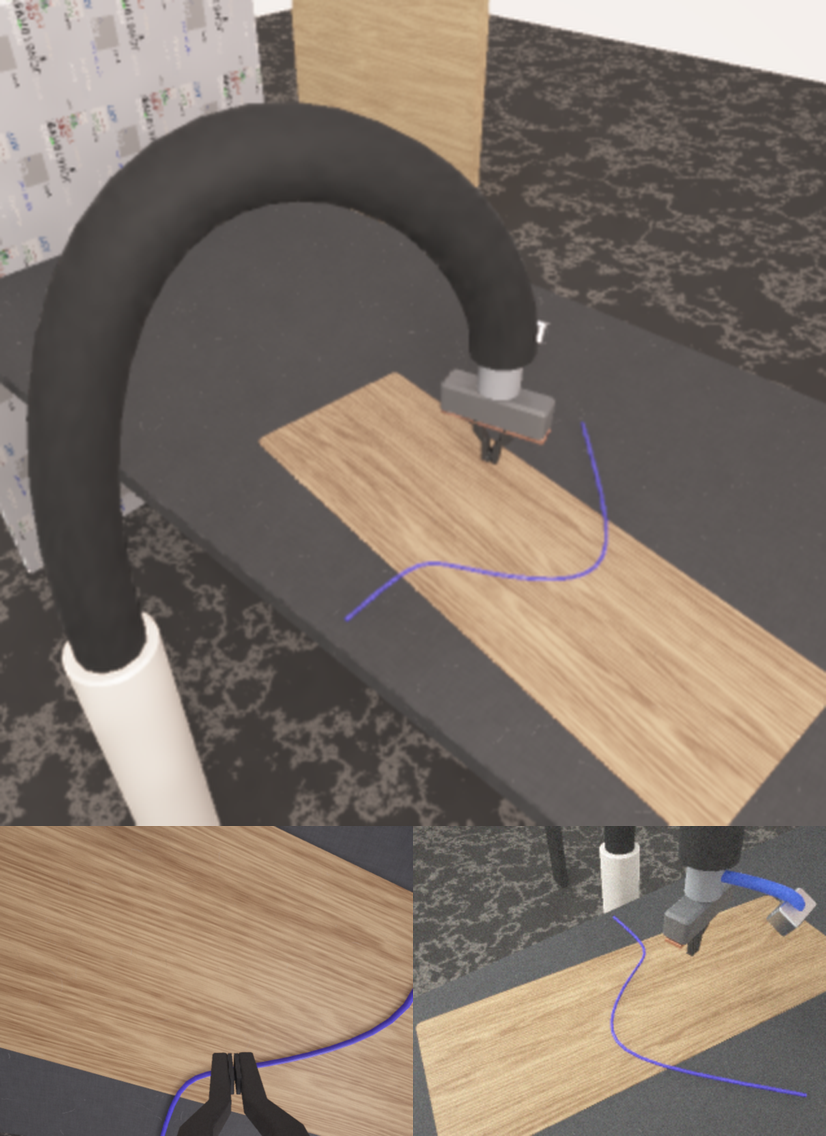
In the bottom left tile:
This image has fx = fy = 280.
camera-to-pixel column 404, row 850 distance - 17 cm
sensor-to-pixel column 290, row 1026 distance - 23 cm
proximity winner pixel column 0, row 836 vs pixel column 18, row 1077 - Pixel column 0, row 836
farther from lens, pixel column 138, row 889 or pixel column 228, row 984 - Pixel column 228, row 984
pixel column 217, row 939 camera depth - 19 cm
